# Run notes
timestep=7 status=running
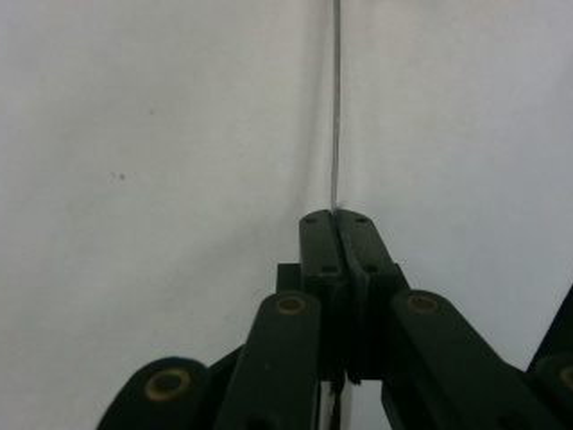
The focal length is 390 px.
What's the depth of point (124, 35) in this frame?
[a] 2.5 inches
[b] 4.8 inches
b
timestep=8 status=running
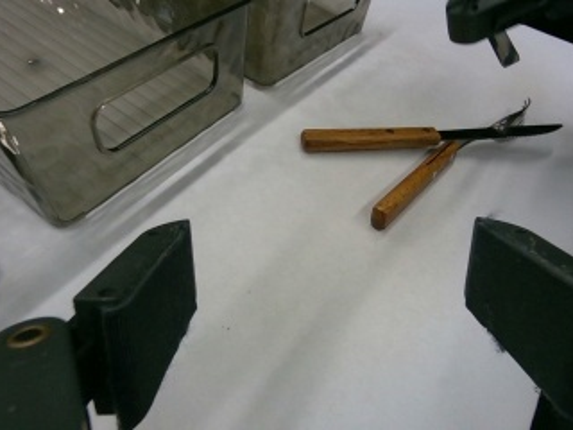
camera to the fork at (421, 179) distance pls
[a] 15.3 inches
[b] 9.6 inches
b
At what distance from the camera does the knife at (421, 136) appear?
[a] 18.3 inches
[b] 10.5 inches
b
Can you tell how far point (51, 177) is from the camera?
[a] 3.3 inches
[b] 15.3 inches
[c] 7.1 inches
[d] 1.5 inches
c
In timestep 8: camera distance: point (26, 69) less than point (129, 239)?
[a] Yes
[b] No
b
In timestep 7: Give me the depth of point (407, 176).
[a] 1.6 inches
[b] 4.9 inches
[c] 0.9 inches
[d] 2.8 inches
b
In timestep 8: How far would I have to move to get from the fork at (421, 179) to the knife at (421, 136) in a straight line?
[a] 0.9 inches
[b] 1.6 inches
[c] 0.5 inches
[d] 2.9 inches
b
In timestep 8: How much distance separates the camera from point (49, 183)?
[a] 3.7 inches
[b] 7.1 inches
b
